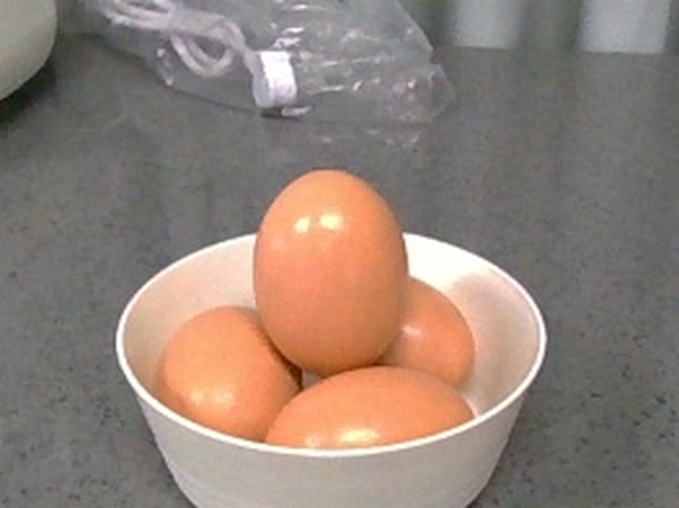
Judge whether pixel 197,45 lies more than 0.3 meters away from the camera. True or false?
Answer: true
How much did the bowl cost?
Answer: I can't tell the bowl's price from a photo.
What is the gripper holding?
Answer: Nothing that can be seen
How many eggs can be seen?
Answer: Four eggs
